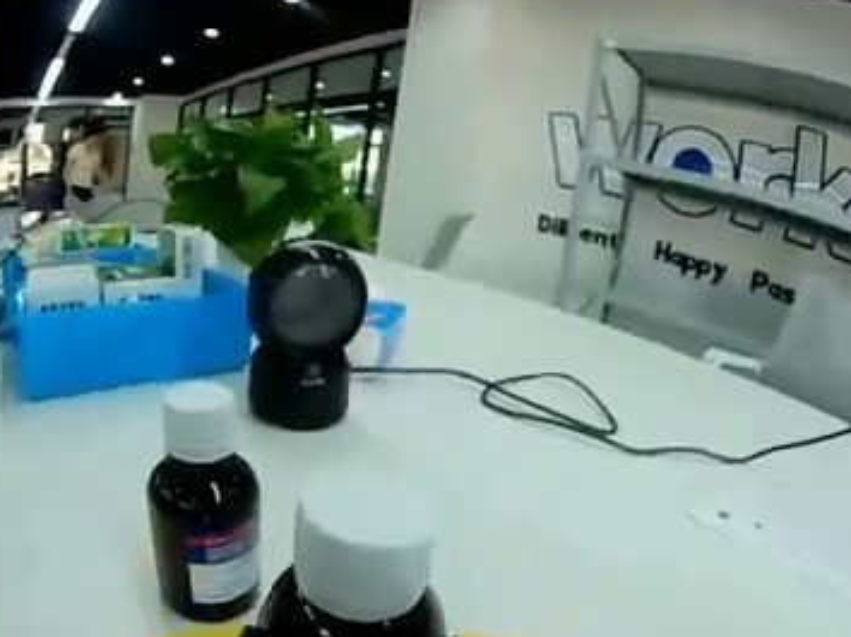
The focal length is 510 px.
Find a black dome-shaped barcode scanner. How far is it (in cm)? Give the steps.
Position in the image: (308, 296)
Opposite edges: (307, 241), (307, 429)
Size in the image = 429 - 241 = 188 px
Actual size ≈ 13.8 cm
Depth = focal length * actual size / size in the image = 510 * 13.8 / 188 = 37.4 cm
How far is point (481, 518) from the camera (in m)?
0.300
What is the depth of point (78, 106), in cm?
497.1
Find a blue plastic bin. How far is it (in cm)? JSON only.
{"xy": [73, 349], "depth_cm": 37.4}
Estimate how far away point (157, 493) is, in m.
0.182
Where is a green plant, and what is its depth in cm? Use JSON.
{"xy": [260, 176], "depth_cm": 63.3}
